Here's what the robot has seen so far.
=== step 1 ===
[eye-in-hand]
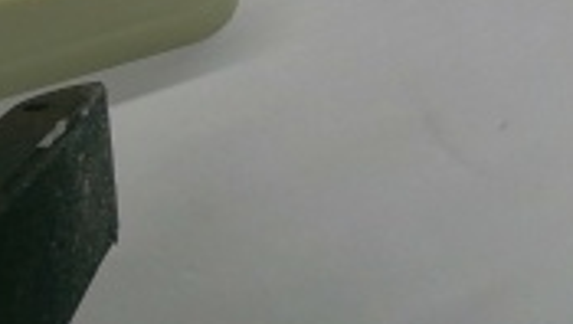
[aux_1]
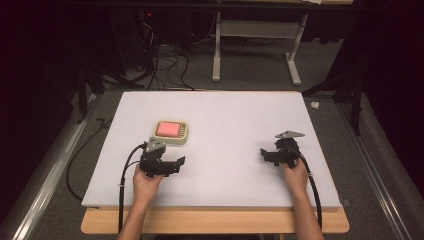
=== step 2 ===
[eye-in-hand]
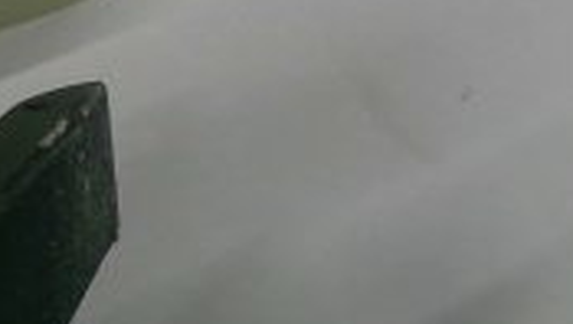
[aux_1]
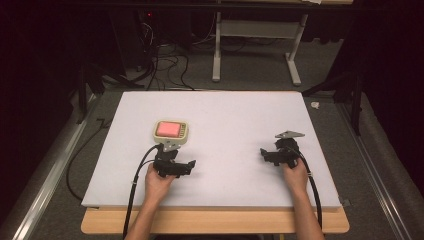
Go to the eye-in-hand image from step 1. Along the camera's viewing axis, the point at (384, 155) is 17.6 cm out.
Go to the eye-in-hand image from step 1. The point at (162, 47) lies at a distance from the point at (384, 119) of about 6.0 cm.
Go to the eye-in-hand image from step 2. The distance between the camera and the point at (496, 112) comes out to 14.0 cm.
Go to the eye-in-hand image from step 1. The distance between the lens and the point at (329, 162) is 17.3 cm.
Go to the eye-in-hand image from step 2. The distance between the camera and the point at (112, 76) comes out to 13.9 cm.
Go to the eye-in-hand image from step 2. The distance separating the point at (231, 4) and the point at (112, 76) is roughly 2.9 cm.
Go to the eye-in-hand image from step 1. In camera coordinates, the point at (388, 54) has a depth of 19.1 cm.
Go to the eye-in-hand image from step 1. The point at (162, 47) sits 18.3 cm from the camera.
